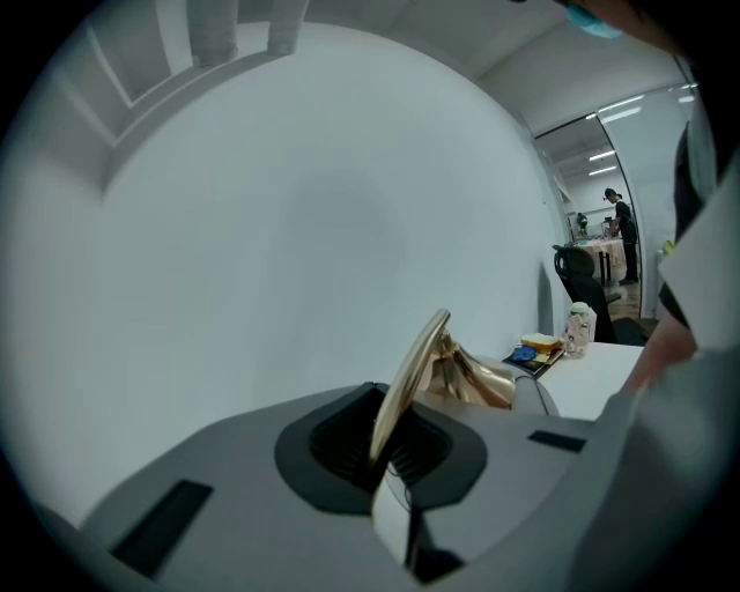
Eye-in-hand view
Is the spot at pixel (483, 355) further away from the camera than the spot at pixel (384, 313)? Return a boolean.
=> True
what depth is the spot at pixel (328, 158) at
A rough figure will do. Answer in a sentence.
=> Along the camera's viewing axis, the spot at pixel (328, 158) is 12 in out.
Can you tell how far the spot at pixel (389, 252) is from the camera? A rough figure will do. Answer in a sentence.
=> Relative to the camera, the spot at pixel (389, 252) sits at a depth of 14 in.
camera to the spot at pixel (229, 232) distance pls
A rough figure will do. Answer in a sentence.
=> The depth of the spot at pixel (229, 232) is 9 in.
